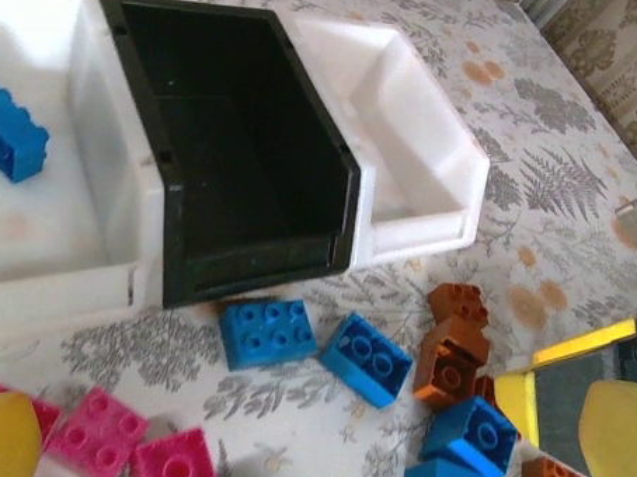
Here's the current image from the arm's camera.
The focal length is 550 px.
To get the magenta-pink lego at (173,473) out of the picture by the shortest sideways route, do I slide it left or right? -> left
On a mirror-reversed display of this view, which side of the magenta-pink lego at (173,473) would the blue brick at (359,355) show up on, left or right? -> left
